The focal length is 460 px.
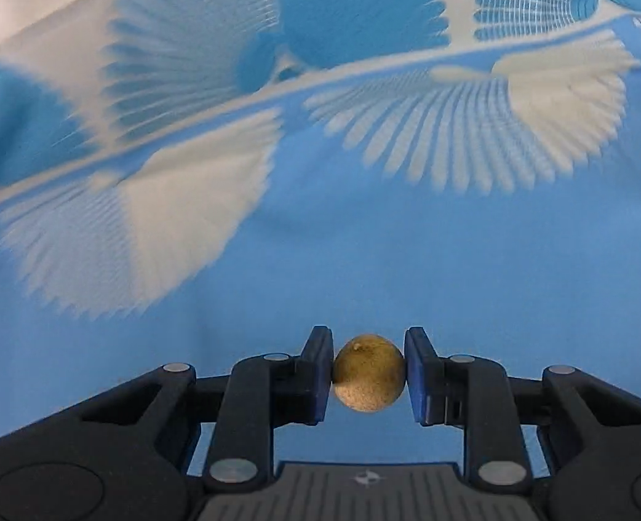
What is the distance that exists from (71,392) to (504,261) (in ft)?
0.925

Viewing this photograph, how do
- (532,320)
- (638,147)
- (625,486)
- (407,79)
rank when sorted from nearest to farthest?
(625,486)
(532,320)
(638,147)
(407,79)

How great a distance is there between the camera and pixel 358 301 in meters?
0.252

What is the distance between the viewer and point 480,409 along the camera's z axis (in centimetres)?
8.0

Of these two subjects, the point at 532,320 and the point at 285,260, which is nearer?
the point at 532,320

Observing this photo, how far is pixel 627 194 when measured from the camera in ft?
0.778

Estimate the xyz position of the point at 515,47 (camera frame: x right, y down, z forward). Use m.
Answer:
(0.149, -0.166, 0.305)

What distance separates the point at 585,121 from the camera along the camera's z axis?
268 mm

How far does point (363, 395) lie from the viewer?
0.136 m

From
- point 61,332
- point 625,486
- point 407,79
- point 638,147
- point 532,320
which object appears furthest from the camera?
point 407,79

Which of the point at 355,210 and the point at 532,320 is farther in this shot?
the point at 355,210

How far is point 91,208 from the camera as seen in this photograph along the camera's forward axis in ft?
1.026

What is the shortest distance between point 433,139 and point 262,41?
13.9cm

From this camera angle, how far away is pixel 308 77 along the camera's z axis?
321mm

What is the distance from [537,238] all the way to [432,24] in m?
0.184

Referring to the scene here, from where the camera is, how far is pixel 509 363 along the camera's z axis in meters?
0.217

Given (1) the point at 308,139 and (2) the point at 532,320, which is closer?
(2) the point at 532,320

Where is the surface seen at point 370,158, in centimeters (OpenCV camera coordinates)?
(3.2, -6.6, 28.9)

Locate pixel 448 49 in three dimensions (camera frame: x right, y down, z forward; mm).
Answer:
(96, -163, 317)

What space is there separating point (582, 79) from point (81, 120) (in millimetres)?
378

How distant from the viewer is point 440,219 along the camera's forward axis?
26.3cm

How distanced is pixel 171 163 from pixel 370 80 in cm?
15.6
